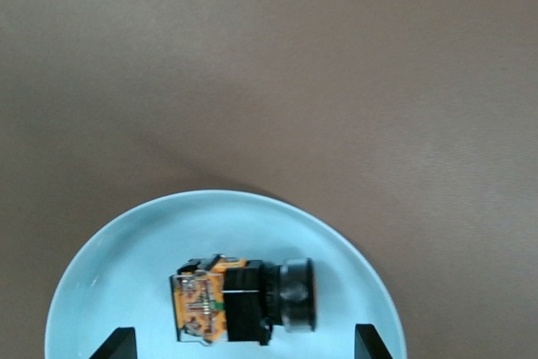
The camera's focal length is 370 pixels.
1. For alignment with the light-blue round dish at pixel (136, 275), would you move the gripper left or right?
left
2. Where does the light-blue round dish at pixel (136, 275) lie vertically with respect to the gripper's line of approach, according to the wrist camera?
up: 0.6 inches
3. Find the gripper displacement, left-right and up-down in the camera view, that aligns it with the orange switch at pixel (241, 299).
left: 0.1 inches, up: 0.5 inches
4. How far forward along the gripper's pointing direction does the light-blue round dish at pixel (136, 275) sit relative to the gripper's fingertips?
1.4 inches
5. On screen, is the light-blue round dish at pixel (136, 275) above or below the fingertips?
above
